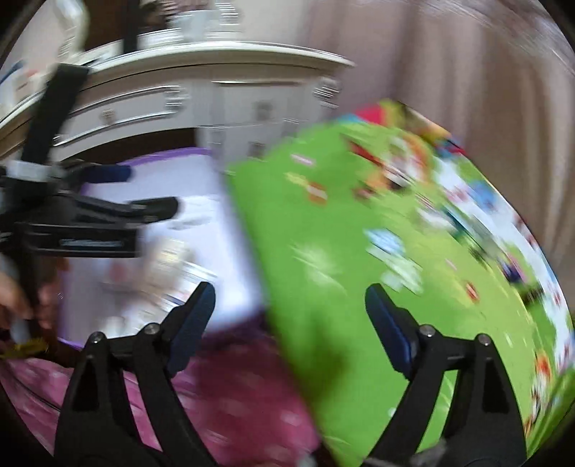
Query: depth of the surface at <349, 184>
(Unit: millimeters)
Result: Approximately 317mm
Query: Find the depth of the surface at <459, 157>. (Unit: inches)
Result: Approximately 18.8in
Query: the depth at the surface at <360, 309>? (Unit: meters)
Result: Approximately 0.202m
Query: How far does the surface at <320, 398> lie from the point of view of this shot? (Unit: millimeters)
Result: Approximately 140mm
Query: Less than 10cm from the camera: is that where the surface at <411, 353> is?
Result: Yes
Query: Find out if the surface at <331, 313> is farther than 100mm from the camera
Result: Yes
